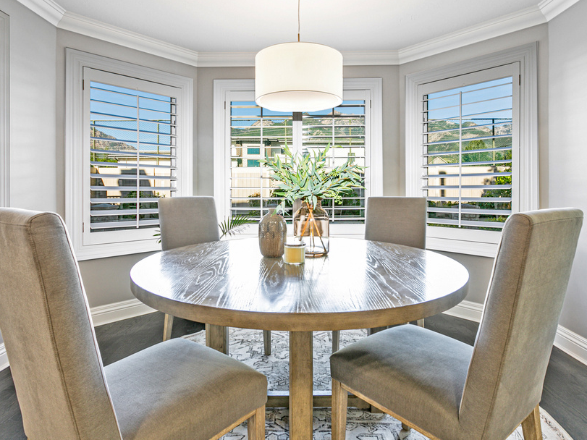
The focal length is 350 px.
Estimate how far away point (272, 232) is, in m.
1.696
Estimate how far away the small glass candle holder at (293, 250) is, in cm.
155.5
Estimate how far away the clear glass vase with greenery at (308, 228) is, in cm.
171.6
